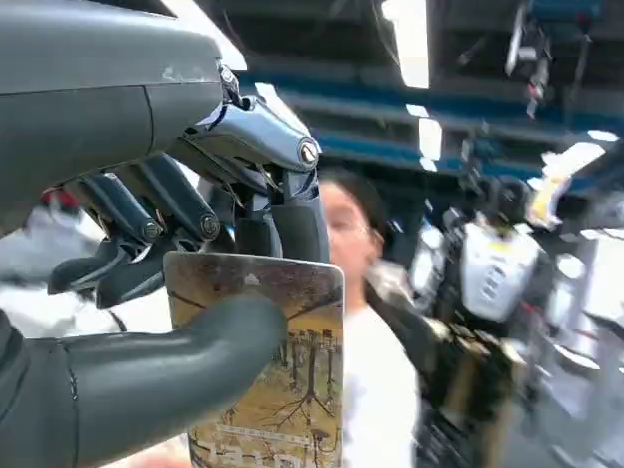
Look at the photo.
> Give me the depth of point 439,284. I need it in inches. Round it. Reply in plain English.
The estimated depth of point 439,284 from the camera is 70 in.
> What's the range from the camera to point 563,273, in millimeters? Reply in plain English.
The distance between the lens and point 563,273 is 1693 mm.
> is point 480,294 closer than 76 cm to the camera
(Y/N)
N.
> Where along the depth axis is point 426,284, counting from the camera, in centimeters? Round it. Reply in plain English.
Seen from the camera, point 426,284 lies at a depth of 176 cm.
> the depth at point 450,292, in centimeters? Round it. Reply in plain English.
The distance from the camera to point 450,292 is 177 cm.
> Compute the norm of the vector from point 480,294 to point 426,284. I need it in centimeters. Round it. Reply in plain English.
Point 480,294 and point 426,284 sit about 20 cm from each other.
